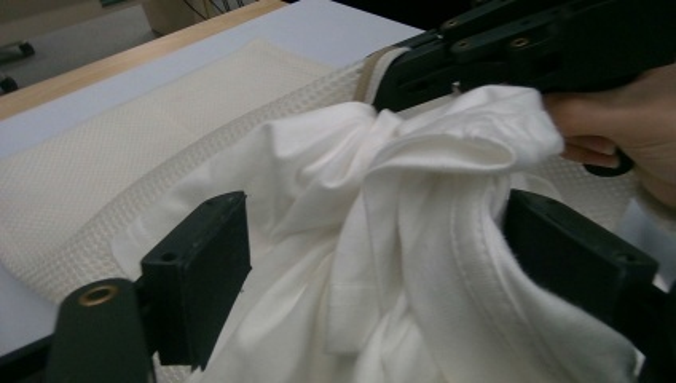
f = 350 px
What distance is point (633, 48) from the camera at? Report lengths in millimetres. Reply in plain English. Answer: The camera is 118 mm from point (633, 48).
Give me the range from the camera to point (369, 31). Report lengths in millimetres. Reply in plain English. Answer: About 426 mm.
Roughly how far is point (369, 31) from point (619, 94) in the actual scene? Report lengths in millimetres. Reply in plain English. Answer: Straight line: 339 mm.
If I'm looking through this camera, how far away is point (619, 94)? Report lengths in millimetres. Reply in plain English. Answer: Maybe 136 mm.
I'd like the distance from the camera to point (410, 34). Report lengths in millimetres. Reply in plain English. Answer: Around 421 mm.
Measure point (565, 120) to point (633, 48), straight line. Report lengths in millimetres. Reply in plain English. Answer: Just about 34 mm.
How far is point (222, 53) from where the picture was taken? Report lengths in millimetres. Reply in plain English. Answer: About 389 mm from the camera.
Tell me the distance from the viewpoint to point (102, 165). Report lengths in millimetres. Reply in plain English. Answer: I'd estimate 267 mm.
